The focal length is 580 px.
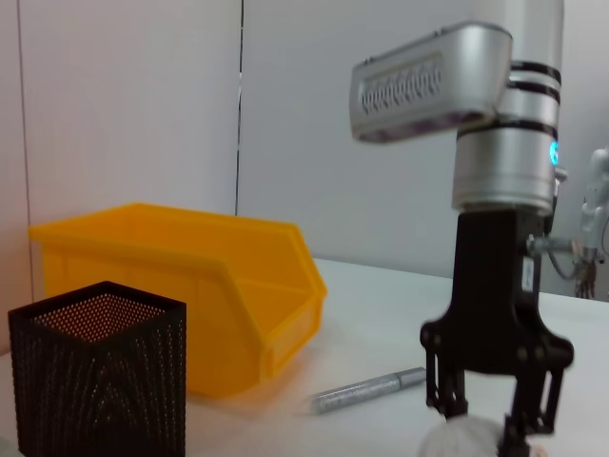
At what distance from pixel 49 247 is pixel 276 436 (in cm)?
23.7

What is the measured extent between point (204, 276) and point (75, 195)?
0.781 ft

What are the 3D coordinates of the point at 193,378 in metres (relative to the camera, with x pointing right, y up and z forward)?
(-0.081, -0.115, 0.456)

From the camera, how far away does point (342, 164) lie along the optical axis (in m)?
0.848

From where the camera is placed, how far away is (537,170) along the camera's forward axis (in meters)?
0.328

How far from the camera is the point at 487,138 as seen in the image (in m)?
0.333

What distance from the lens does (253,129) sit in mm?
882

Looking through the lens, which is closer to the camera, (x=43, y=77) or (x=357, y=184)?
(x=43, y=77)

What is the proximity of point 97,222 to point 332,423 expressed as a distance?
0.923ft

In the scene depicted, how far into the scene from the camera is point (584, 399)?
1.603 ft

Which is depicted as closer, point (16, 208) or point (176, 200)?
point (16, 208)

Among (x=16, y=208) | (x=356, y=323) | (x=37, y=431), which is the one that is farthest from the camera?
(x=356, y=323)

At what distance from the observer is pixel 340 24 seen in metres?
0.811

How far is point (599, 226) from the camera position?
7.047 feet

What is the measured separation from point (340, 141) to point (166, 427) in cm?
56.6

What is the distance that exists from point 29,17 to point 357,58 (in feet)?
1.450

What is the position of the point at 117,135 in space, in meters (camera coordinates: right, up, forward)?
(-0.196, 0.104, 0.635)

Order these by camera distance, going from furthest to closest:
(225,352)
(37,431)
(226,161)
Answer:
(226,161) → (225,352) → (37,431)

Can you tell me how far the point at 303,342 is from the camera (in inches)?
19.65

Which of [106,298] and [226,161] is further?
[226,161]

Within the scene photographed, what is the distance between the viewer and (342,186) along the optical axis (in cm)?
85.4

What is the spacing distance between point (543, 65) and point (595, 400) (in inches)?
12.02

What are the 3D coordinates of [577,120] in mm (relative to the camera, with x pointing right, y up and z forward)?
(1117, 443, 2341)
